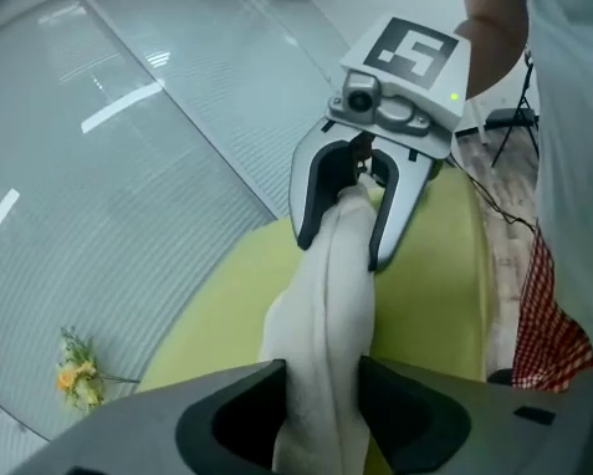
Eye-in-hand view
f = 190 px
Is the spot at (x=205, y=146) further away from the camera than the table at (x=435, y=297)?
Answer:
yes
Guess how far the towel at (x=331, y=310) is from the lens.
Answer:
The towel at (x=331, y=310) is at a depth of 10.3 cm.
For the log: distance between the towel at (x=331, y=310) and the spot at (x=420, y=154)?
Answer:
The real-world distance between the towel at (x=331, y=310) and the spot at (x=420, y=154) is approximately 13.2 cm.
